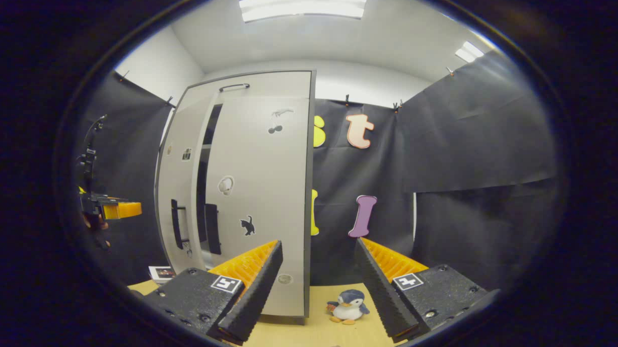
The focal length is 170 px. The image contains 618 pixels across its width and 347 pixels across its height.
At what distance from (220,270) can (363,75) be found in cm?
222.2

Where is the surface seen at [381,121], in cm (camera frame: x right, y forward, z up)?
(50.1, 97.7, 41.6)

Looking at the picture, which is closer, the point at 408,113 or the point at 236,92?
the point at 236,92

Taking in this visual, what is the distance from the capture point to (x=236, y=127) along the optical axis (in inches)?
15.71

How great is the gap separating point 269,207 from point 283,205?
36 millimetres

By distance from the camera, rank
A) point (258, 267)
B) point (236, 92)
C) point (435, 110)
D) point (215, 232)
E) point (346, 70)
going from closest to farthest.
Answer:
point (258, 267)
point (215, 232)
point (236, 92)
point (435, 110)
point (346, 70)

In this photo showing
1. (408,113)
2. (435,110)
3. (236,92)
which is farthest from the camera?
(408,113)

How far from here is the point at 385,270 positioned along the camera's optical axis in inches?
3.25

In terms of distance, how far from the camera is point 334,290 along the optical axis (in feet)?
2.34

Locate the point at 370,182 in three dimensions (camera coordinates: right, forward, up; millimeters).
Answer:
(371, 913, -63)

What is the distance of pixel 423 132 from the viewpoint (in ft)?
2.32

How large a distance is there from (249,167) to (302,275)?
360mm

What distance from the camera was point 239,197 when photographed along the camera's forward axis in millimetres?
372

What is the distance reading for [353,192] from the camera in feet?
2.97

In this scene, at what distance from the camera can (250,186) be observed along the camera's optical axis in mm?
378

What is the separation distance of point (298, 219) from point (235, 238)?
0.597 ft

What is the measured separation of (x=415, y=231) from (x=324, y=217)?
59.3cm

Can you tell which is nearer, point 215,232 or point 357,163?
point 215,232

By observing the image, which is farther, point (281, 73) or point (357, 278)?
point (357, 278)

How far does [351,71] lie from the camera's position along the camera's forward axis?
157.7 centimetres

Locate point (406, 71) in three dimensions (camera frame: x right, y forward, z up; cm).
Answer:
(149.3, 163.6, 183.0)

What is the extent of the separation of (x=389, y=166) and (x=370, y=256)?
3.179 feet

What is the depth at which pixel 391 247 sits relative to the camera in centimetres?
86.4
